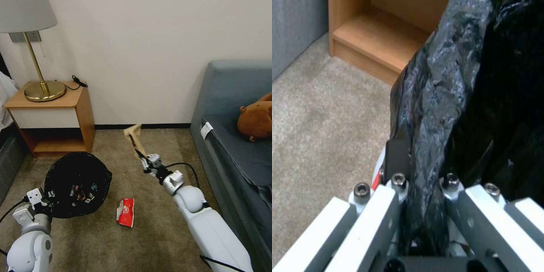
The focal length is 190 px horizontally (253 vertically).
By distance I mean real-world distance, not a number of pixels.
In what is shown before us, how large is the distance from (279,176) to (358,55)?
1.225ft

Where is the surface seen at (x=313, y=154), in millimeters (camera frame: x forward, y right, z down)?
(423, -226, 33)

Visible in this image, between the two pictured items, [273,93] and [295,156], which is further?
[273,93]

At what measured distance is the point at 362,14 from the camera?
0.704 meters

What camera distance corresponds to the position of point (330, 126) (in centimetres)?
47.8

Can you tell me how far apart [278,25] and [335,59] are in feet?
0.637

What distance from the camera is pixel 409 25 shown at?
0.757 meters

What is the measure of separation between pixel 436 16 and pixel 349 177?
57.9cm

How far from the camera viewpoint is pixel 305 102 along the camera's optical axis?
0.496m

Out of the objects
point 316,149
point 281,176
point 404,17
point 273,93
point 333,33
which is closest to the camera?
point 281,176

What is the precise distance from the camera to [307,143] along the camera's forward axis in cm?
43.5

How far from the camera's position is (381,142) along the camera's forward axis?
50.0 cm

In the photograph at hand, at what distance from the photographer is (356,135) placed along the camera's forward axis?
489 millimetres

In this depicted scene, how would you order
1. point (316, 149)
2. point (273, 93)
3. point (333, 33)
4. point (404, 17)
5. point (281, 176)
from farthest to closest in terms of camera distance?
point (404, 17) → point (333, 33) → point (273, 93) → point (316, 149) → point (281, 176)

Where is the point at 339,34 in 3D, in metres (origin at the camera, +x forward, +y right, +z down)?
(0.598, -0.229, -0.254)

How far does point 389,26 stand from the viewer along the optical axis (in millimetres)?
707

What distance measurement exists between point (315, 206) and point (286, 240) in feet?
0.219

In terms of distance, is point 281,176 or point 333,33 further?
point 333,33

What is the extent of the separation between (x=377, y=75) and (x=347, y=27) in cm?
16.7

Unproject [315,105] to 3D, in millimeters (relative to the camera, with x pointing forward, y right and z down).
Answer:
(501, -261, -65)

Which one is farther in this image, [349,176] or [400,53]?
[400,53]

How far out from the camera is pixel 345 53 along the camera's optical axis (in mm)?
620

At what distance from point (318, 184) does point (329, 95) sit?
0.226 metres
